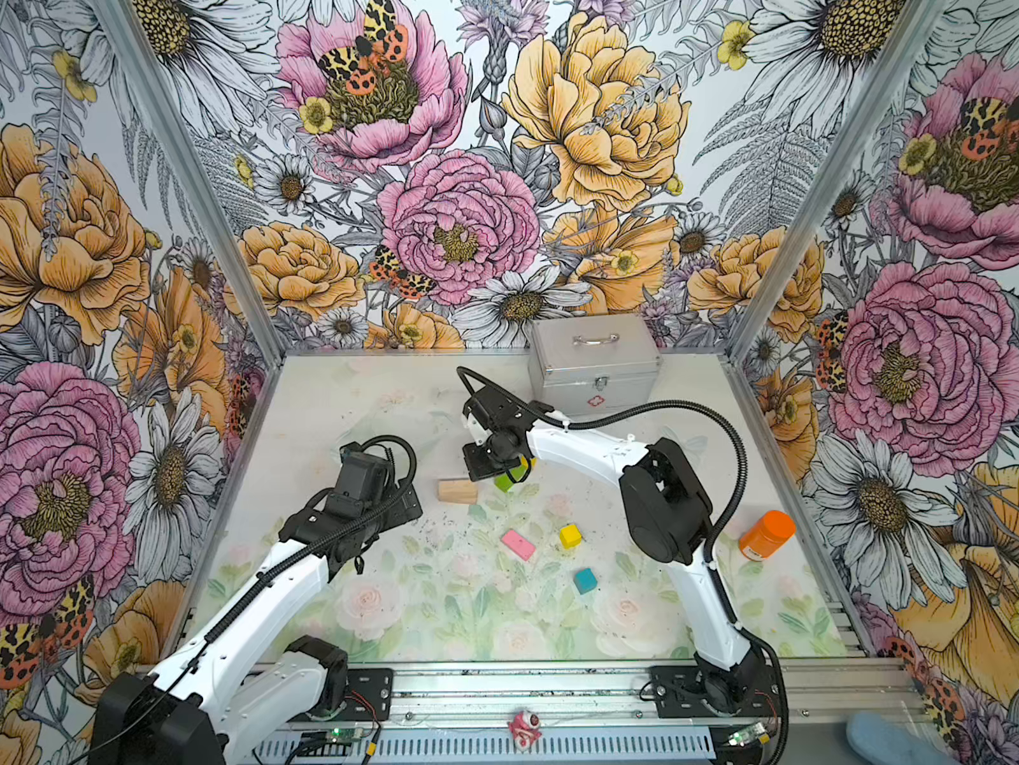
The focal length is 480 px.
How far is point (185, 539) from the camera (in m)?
0.910
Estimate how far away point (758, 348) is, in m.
1.191
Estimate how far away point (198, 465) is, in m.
0.954
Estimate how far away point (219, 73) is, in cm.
79.9
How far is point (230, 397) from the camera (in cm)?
106.8
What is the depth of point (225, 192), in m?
0.951
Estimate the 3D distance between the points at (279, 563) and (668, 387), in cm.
90.8
